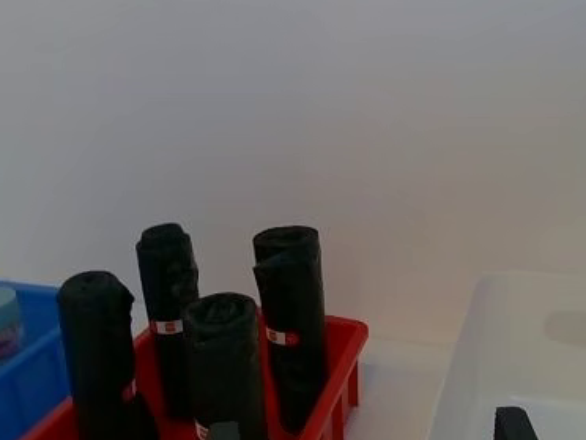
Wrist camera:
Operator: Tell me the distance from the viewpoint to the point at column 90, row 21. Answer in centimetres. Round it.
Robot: ~62 centimetres
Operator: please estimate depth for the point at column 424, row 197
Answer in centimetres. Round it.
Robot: ~56 centimetres
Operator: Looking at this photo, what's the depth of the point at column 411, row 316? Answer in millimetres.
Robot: ~602 millimetres
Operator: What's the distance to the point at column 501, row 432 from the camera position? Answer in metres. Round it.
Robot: ~0.15 metres
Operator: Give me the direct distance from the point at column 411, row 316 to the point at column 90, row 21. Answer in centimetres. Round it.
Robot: ~42 centimetres
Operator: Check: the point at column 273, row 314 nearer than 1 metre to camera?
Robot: yes
